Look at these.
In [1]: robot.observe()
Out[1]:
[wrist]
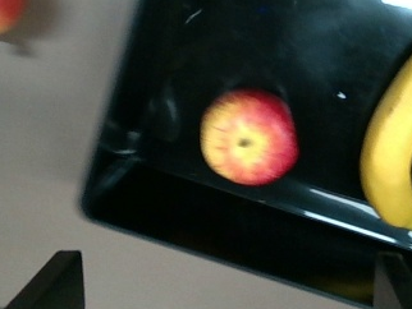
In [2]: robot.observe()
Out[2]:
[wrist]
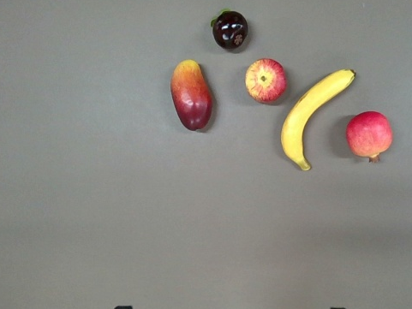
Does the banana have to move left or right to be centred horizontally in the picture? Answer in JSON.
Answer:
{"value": "left"}
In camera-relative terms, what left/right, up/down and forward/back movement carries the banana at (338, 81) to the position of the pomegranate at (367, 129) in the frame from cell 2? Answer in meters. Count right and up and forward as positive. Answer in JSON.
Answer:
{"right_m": 0.043, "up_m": -0.089, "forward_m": -0.022}
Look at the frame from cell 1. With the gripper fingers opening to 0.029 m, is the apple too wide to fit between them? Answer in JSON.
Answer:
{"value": true}
